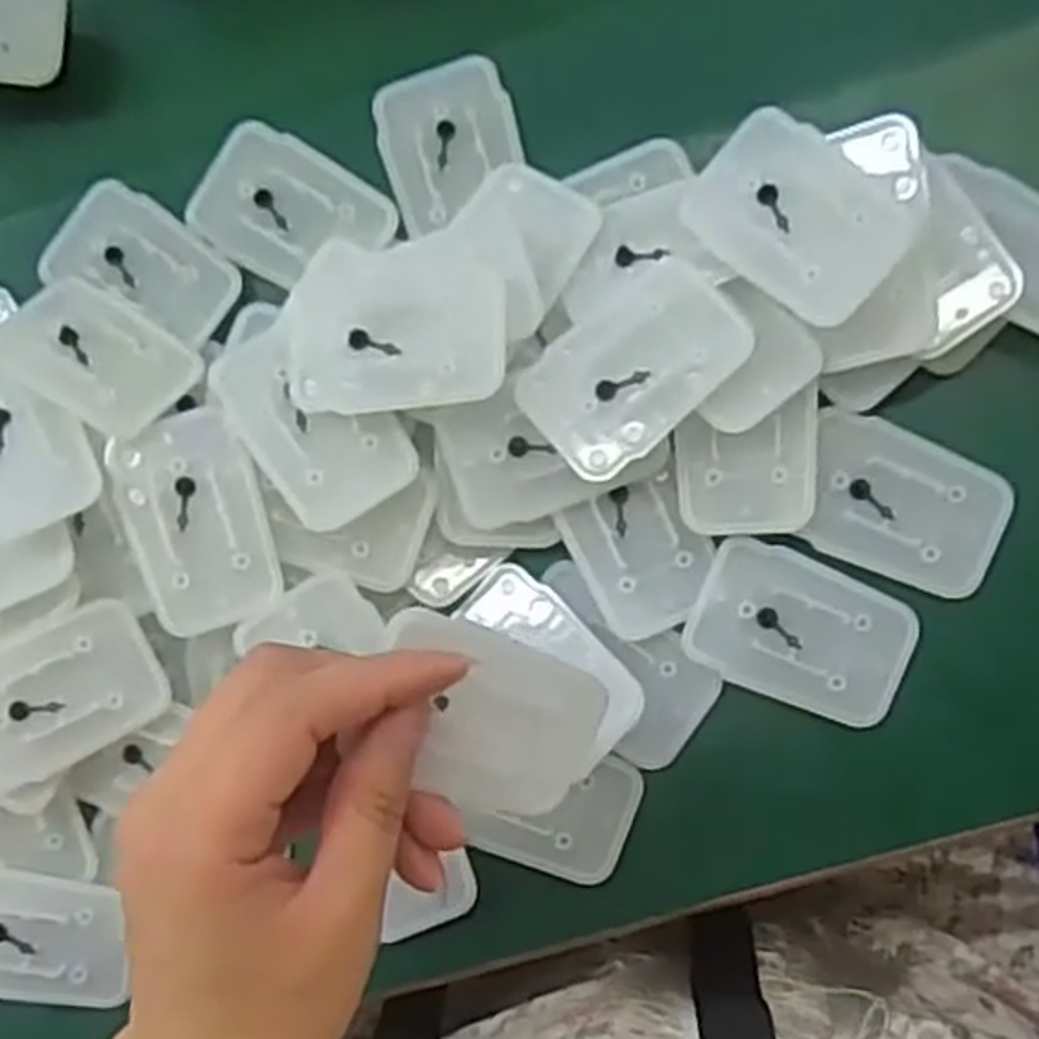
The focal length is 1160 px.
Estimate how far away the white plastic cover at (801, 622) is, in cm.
37.5
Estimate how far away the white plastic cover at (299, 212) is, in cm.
40.1
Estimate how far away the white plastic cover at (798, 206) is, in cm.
35.5
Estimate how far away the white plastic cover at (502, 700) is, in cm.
30.3
